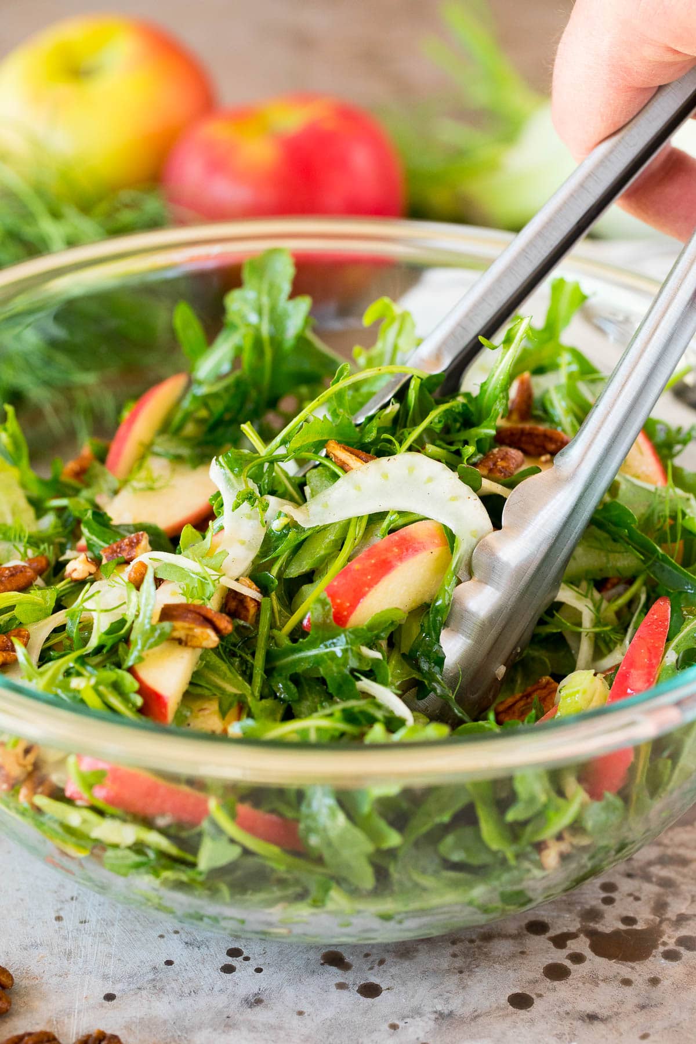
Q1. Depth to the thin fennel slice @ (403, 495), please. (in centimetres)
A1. 39.6

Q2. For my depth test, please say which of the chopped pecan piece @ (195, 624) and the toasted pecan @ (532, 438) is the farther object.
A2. toasted pecan

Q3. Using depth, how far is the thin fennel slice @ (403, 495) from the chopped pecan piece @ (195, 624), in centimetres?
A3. 6.1

